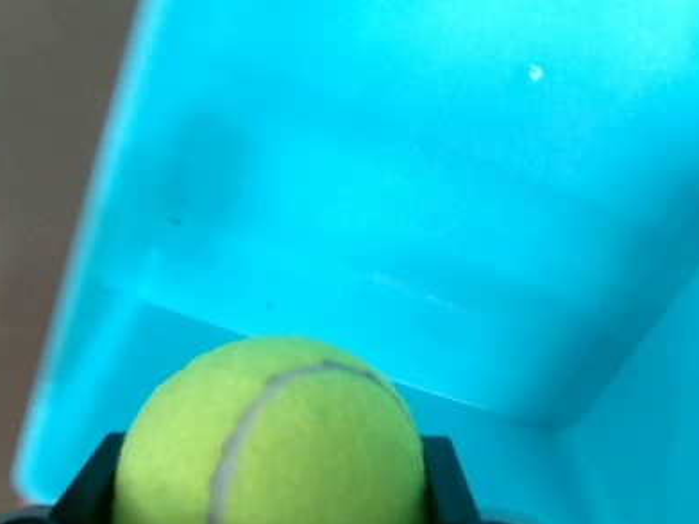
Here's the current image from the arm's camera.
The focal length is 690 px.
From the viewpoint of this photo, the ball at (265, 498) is 122 millimetres away.
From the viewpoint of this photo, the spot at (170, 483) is 125 millimetres away.
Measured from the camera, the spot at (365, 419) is 136 millimetres away.
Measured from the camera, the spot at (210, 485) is 123 millimetres away.
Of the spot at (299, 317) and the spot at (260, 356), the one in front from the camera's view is the spot at (260, 356).
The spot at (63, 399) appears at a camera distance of 217 millimetres.
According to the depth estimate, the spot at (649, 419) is 257 millimetres from the camera.
